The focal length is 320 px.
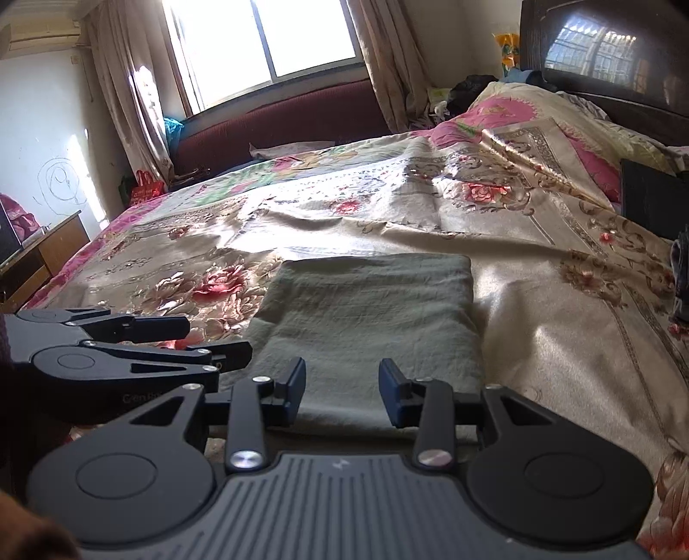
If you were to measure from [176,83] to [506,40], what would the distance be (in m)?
2.313

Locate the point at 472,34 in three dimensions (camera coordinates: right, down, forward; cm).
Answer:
(88.0, -171.6, 149.4)

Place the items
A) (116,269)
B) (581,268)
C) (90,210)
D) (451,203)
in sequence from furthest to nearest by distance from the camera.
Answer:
(90,210), (116,269), (451,203), (581,268)

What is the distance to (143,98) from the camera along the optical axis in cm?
178.3

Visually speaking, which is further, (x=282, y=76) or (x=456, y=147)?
(x=282, y=76)

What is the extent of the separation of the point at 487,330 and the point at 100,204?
108.50 inches

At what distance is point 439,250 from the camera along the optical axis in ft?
1.273

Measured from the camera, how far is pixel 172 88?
6.302ft

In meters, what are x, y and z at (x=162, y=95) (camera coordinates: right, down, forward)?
(-1.436, -1.576, 1.939)

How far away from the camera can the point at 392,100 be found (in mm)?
1802

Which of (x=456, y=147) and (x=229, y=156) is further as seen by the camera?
(x=229, y=156)

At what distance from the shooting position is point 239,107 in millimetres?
2027

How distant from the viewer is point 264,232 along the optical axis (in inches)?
22.33

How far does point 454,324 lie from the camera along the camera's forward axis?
0.731 ft

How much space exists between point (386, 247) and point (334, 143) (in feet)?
5.904

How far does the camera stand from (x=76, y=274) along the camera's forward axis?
0.763 m

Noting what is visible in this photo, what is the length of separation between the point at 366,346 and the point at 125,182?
2792mm
